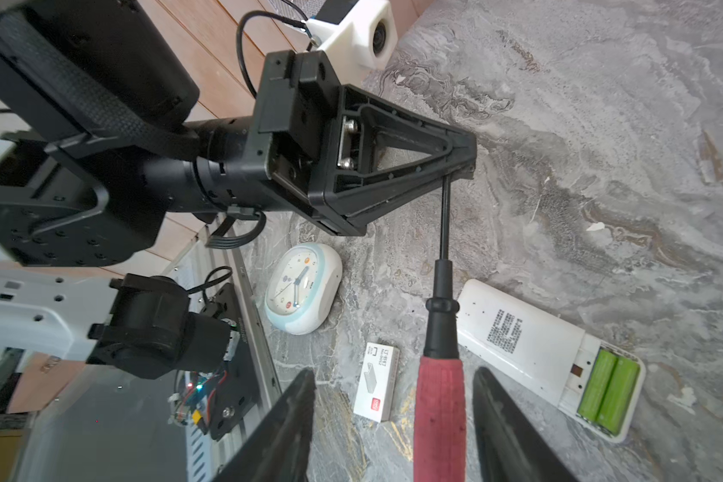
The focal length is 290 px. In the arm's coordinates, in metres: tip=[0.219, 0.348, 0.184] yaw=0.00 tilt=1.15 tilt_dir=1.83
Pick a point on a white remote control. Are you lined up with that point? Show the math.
White remote control: at (514, 338)
Where the gripper would land if it went straight down: (499, 412)
Error right in the picture ≈ 0.024 m
Error up in the picture ≈ 0.044 m
Picture right, in the arm's axes = (cos(yaw), sin(yaw)) = (cos(0.00), sin(0.00)) = (1.000, 0.000)
Picture up, in the arm's axes = (-sin(yaw), cos(yaw)) = (0.000, 1.000)
Move = error right * picture right + error up * picture up = 0.024 * (1.000, 0.000) + 0.044 * (0.000, 1.000) = (0.024, 0.044) m
New position = tip + move = (0.219, 0.348) + (0.024, 0.044) = (0.243, 0.392) m
Length of the move = sqrt(0.024^2 + 0.044^2) = 0.050 m
Lined up (within 0.02 m)? 0.050 >= 0.02, so no
